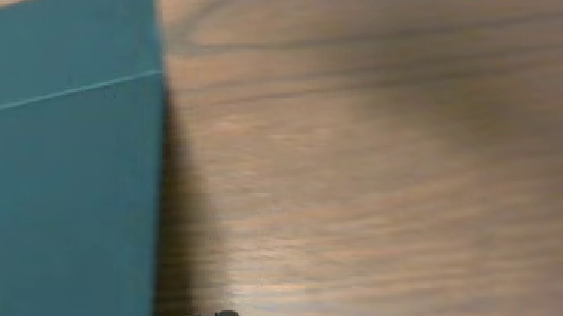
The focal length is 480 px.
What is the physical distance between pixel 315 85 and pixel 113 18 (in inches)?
5.58

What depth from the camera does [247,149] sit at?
0.946ft

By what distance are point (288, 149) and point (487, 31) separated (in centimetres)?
12.6

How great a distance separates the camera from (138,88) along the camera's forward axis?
0.29m

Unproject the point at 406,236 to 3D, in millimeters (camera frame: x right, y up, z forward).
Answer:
(66, -43, 273)

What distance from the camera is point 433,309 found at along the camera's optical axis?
0.27 meters

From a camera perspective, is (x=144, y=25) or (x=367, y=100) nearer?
(x=367, y=100)

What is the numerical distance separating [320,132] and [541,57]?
0.12 metres

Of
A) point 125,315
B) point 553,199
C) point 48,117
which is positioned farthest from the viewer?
point 48,117

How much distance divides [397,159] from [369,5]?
0.09 meters

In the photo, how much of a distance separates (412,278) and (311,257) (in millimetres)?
54

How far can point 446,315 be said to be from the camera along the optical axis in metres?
0.26

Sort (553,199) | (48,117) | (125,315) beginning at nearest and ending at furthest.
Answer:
(125,315), (553,199), (48,117)

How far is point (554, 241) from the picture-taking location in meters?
0.27

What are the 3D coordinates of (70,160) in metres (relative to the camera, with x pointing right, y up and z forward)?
(-0.123, -0.002, 0.268)

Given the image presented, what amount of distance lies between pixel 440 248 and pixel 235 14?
181 mm

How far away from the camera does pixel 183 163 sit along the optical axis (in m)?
0.29

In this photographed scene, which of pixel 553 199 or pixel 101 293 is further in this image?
pixel 553 199

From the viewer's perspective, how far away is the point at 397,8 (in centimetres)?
29.4

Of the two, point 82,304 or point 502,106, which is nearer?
point 82,304

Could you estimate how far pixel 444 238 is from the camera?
10.66 inches

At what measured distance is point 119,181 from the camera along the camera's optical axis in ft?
0.82

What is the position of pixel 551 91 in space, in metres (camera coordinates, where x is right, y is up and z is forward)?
(0.140, 0.035, 0.279)
